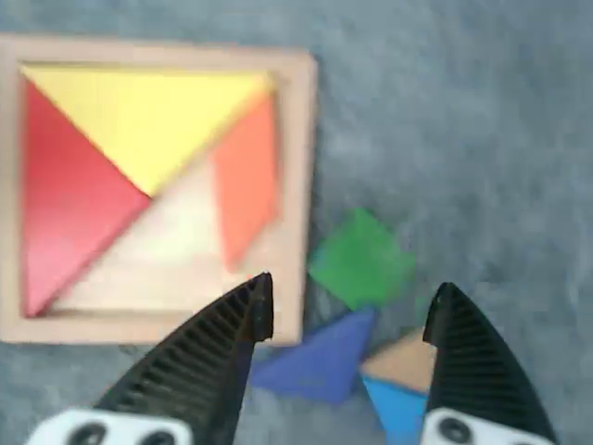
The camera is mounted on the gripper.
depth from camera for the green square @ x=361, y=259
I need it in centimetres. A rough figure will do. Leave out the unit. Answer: 18
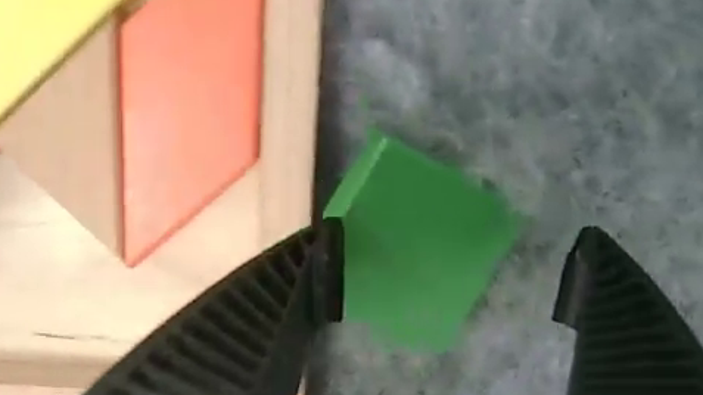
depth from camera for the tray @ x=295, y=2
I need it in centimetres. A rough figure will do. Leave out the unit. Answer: 12
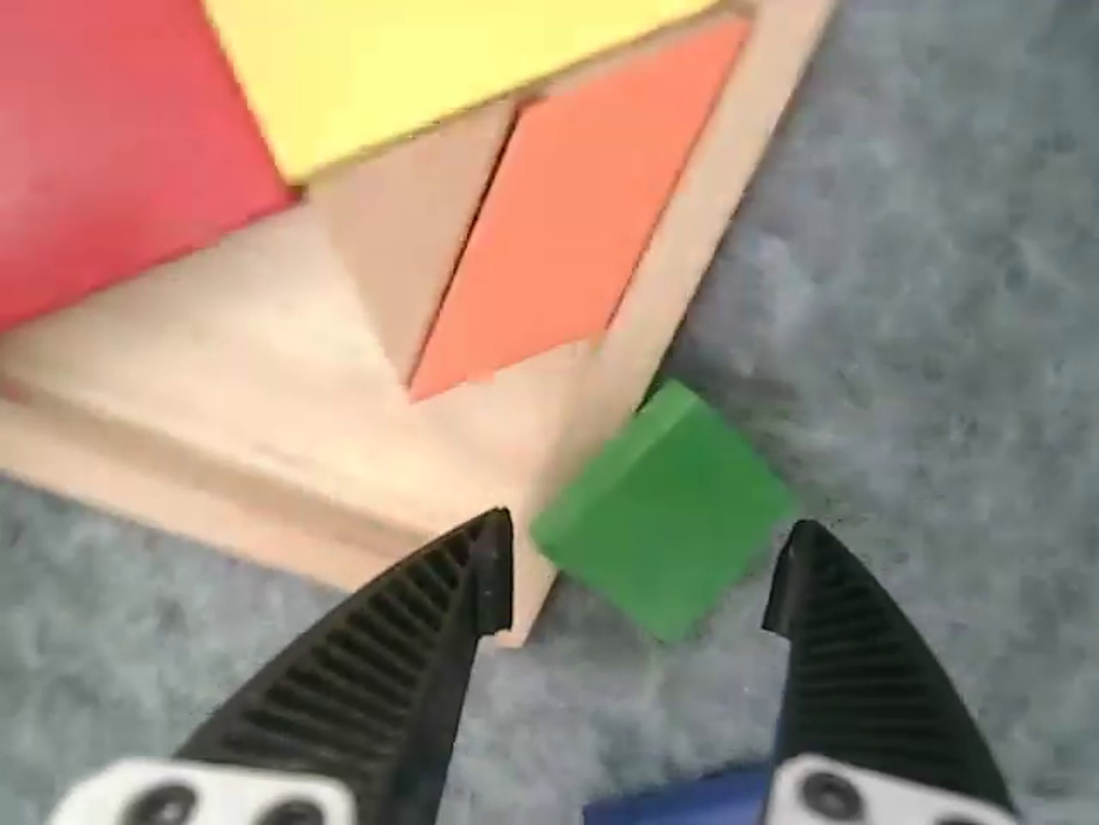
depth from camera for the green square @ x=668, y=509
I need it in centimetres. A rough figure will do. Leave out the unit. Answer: 13
